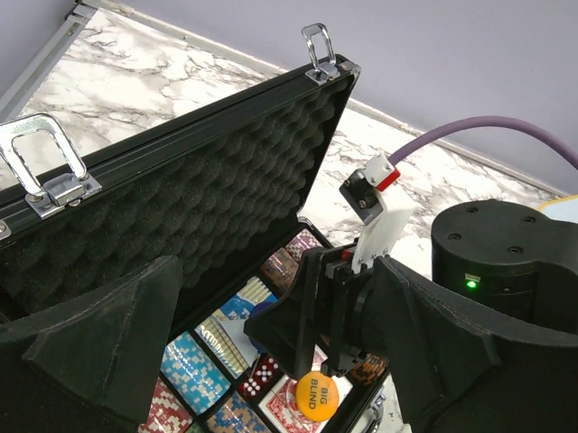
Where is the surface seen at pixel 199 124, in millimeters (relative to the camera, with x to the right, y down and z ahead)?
(-55, -57, 208)

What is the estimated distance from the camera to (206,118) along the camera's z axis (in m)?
0.21

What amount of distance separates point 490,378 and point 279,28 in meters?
0.63

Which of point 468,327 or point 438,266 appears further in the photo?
point 438,266

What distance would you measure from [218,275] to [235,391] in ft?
0.38

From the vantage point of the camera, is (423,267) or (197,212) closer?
(197,212)

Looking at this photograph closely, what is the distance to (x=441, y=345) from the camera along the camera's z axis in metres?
0.08

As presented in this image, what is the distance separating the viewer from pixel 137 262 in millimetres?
258

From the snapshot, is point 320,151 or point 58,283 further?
point 320,151

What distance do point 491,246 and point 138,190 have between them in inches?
7.51

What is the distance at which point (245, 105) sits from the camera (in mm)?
229

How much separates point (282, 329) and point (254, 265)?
120 millimetres

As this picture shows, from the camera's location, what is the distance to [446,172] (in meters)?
0.68

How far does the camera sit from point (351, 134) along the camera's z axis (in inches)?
24.55

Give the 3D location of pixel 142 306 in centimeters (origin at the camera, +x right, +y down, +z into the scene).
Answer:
(-4.7, 2.7, 11.1)

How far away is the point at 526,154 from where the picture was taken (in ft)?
2.44

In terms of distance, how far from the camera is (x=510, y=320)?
8.1 cm
